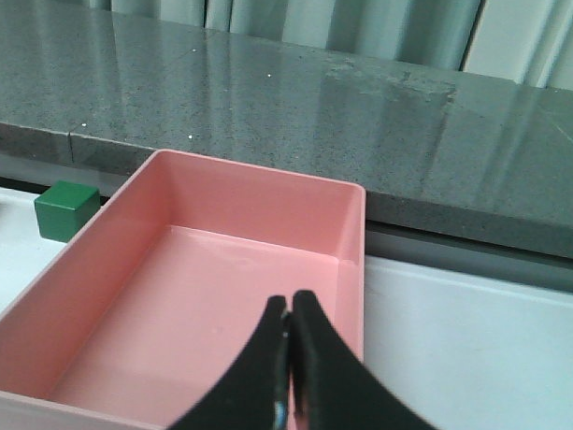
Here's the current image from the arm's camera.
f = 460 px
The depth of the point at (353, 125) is 26.8in.
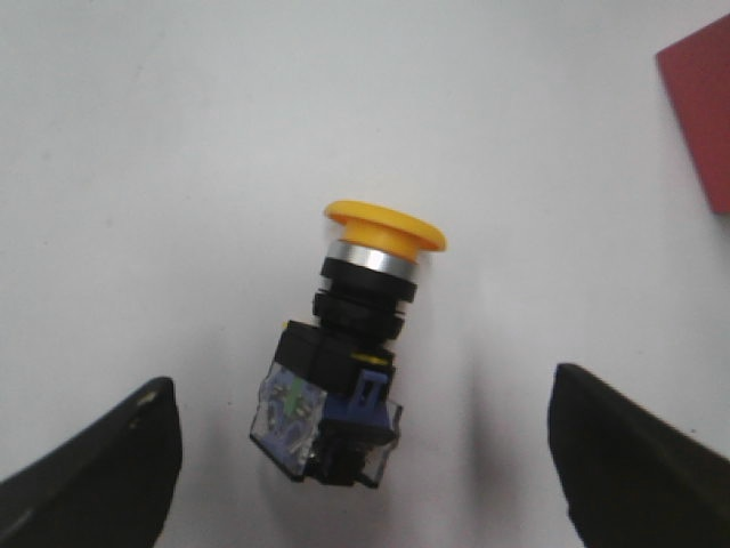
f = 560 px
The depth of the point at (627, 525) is 3.4in.
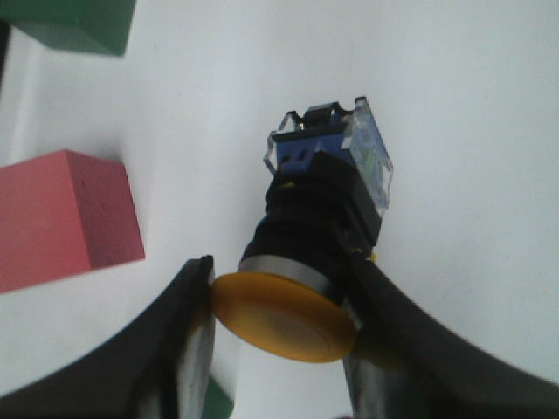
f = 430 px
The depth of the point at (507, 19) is 9.5in.
